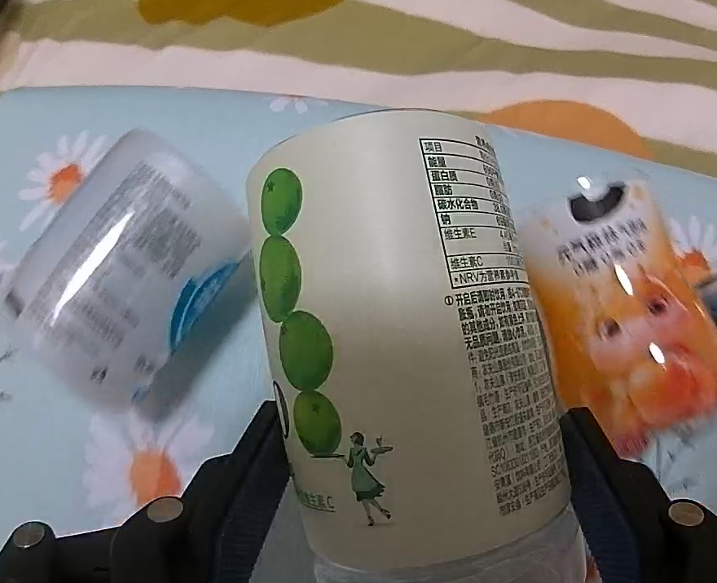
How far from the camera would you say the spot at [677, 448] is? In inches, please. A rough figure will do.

7 inches

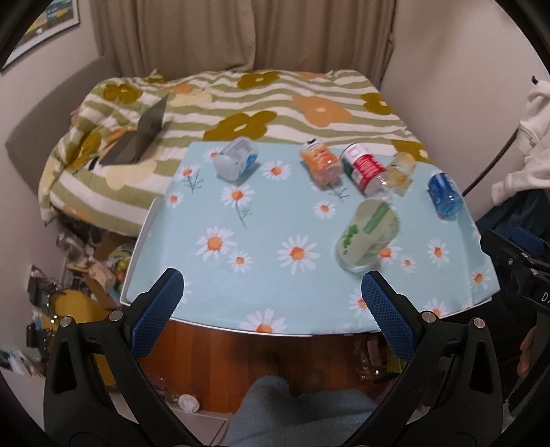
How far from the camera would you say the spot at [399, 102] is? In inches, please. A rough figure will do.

43 inches

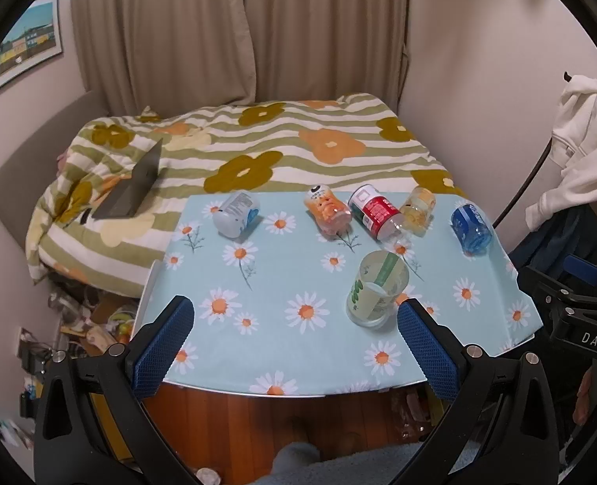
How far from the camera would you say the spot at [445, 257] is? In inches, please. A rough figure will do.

16 inches

